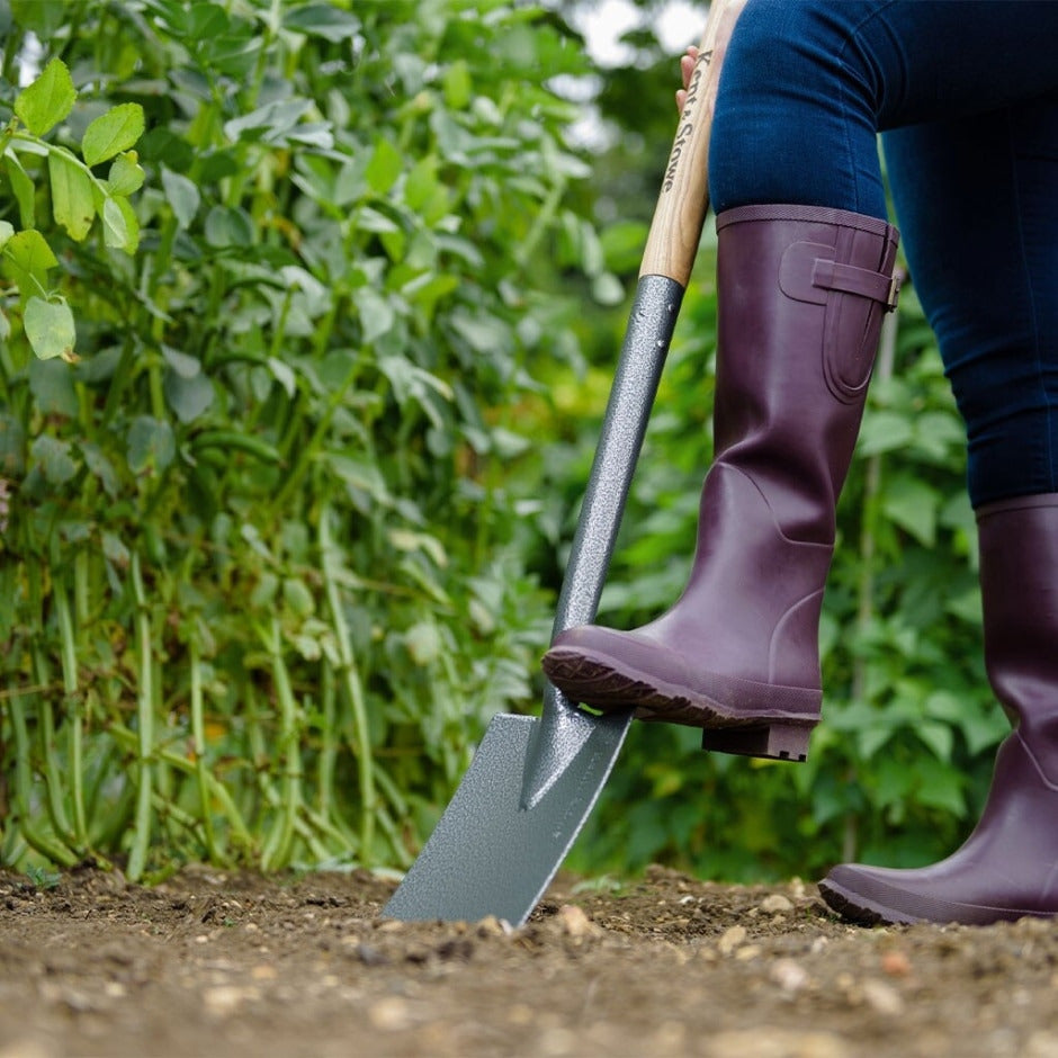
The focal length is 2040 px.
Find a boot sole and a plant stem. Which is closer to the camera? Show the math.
Boot sole: at (682, 708), depth ≈ 135.7 cm
Plant stem: at (350, 691), depth ≈ 196.7 cm
Compare the depths: 135.7 < 196.7
Closer: boot sole
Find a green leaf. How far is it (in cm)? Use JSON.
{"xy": [71, 195], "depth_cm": 145.0}
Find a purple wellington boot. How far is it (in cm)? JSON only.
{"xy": [760, 490], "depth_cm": 143.4}
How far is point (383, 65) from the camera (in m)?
2.08
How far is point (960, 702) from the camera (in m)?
2.25
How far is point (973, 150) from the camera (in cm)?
156.8
